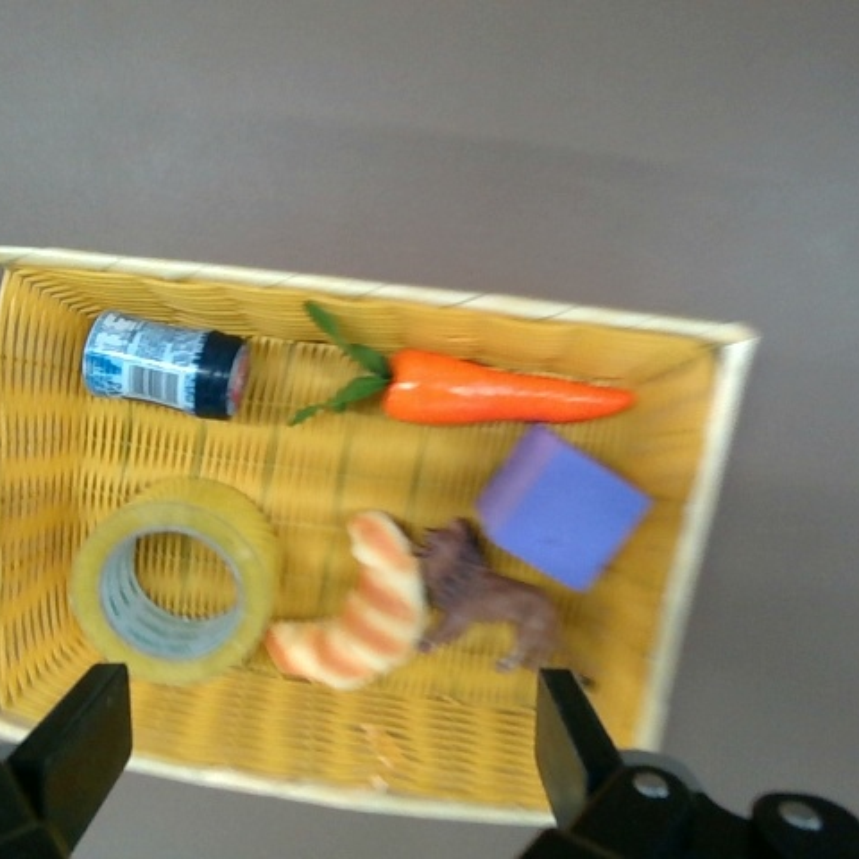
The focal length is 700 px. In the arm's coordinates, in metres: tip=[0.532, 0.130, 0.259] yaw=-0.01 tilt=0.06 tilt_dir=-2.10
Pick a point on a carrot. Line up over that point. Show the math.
Carrot: pixel (430, 389)
Where the gripper would land: (376, 459)
Gap right in the picture ≈ 0.031 m
Gap up in the picture ≈ 0.045 m
Picture right, in the arm's axes = (cos(yaw), sin(yaw)) = (cos(-0.01), sin(-0.01)) = (1.000, -0.010)
Picture up, in the arm's axes = (-sin(yaw), cos(yaw)) = (0.010, 1.000)
Move = gap right × picture right + gap up × picture up = 0.031 × (1.000, -0.010) + 0.045 × (0.010, 1.000) = (0.031, 0.045) m
Goal = tip + move = (0.532, 0.130) + (0.031, 0.045) = (0.563, 0.175) m
Distance to move = √(0.031² + 0.045²) = 0.055 m
Lined up already (within 0.02 m)? 0.055 ≥ 0.02, so no
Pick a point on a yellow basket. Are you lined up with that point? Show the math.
Yellow basket: pixel (430, 741)
Where the gripper would land: (376, 459)
Gap right in the picture ≈ 0.032 m
Gap up in the picture ≈ -0.172 m
Picture right, in the arm's axes = (cos(yaw), sin(yaw)) = (cos(-0.01), sin(-0.01)) = (1.000, -0.010)
Picture up, in the arm's axes = (-sin(yaw), cos(yaw)) = (0.010, 1.000)
Move = gap right × picture right + gap up × picture up = 0.032 × (1.000, -0.010) + (-0.172) × (0.010, 1.000) = (0.030, -0.172) m
Goal = tip + move = (0.532, 0.130) + (0.030, -0.172) = (0.562, -0.042) m
Distance to move = √(0.030² + (-0.172)²) = 0.175 m
Lined up (within 0.02 m)? 0.175 ≥ 0.02, so no
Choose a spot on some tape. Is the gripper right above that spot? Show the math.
Tape: pixel (169, 648)
Where the gripper would land: (376, 459)
Gap right in the picture ≈ -0.122 m
Gap up in the picture ≈ -0.106 m
Picture right, in the arm's axes = (cos(yaw), sin(yaw)) = (cos(-0.01), sin(-0.01)) = (1.000, -0.010)
Picture up, in the arm's axes = (-sin(yaw), cos(yaw)) = (0.010, 1.000)
Move = gap right × picture right + gap up × picture up = -0.122 × (1.000, -0.010) + (-0.106) × (0.010, 1.000) = (-0.123, -0.105) m
Goal = tip + move = (0.532, 0.130) + (-0.123, -0.105) = (0.409, 0.025) m
Distance to move = √((-0.123)² + (-0.105)²) = 0.162 m
Lined up (within 0.02 m)? 0.162 ≥ 0.02, so no
